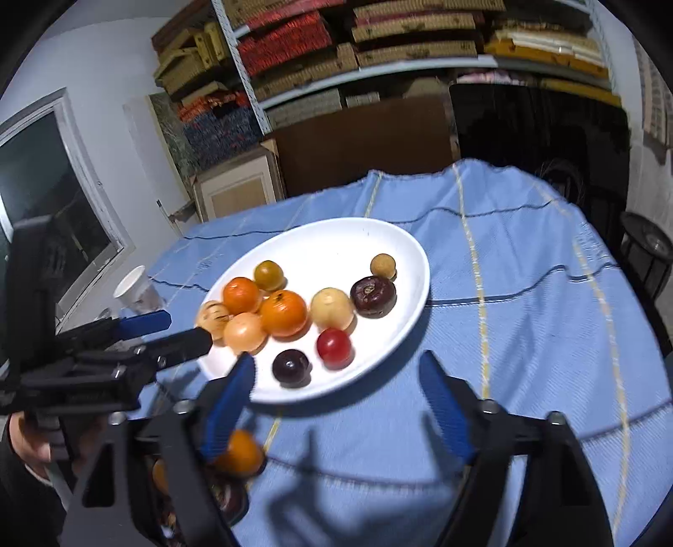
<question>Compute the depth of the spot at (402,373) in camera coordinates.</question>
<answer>19.4 centimetres.</answer>
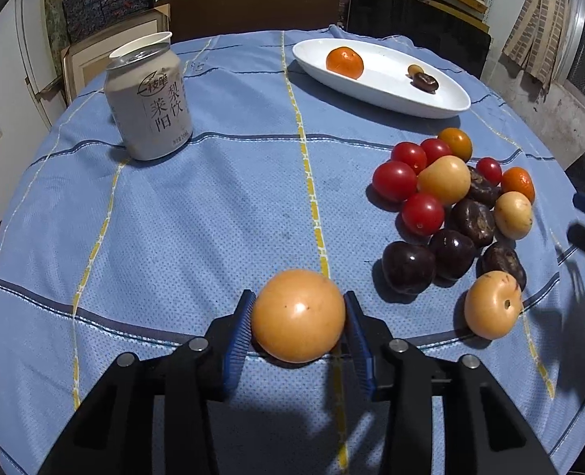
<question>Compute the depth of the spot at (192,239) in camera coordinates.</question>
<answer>14.4 centimetres.</answer>
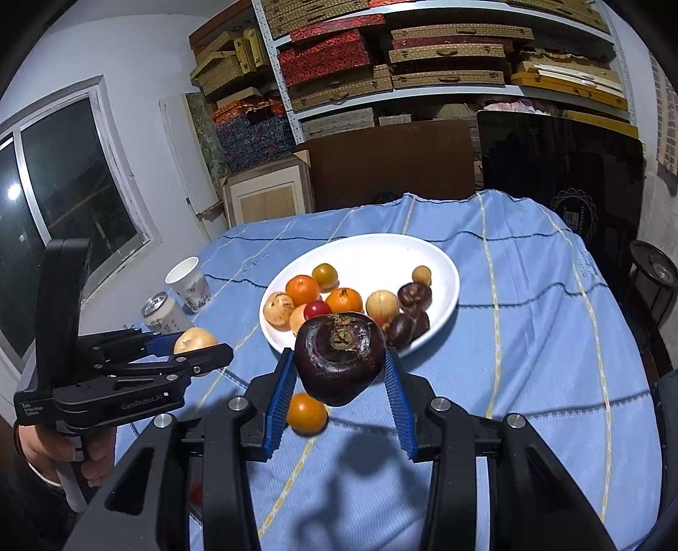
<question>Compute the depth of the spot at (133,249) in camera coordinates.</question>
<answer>112.1 centimetres.</answer>
